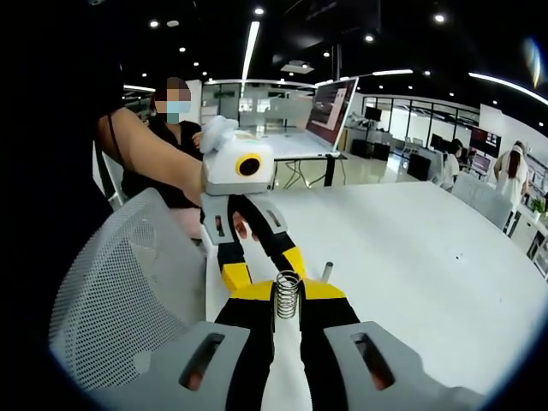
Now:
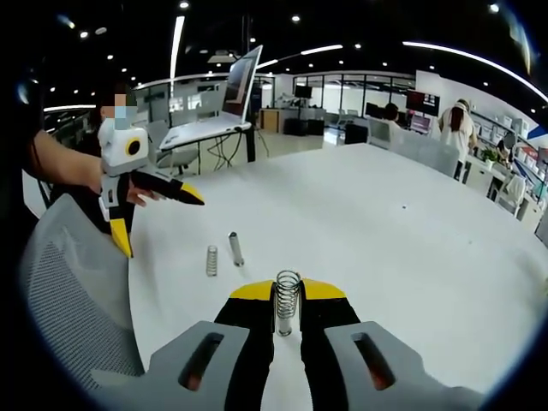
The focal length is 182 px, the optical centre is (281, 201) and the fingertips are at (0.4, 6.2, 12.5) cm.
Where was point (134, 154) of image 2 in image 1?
[248, 175]
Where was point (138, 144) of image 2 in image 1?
[256, 163]
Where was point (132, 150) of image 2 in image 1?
[245, 169]
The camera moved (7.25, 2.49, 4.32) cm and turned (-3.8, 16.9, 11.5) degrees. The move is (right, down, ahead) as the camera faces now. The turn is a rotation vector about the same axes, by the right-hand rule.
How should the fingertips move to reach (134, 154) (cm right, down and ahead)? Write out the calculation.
Match in image 1: (248, 175)
Lens distortion: too large to triangulate
Estimated depth ≈ 19.0 cm
Right of the camera ≈ -21.3 cm
Down from the camera ≈ -6.8 cm
Offset = (right, down, depth) - fingertips = (-21.3, -6.8, 19.0) - (0.4, 6.2, 12.5) = (-21.7, -13.0, 6.5) cm
Between the fingers? no
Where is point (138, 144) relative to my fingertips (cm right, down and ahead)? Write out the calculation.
Match in image 1: (256, 163)
Lens distortion: too large to triangulate
Estimated depth ≈ 18.9 cm
Right of the camera ≈ -20.5 cm
Down from the camera ≈ -8.2 cm
Offset = (right, down, depth) - fingertips = (-20.5, -8.2, 18.9) - (0.4, 6.2, 12.5) = (-20.9, -14.4, 6.4) cm
Between the fingers? no
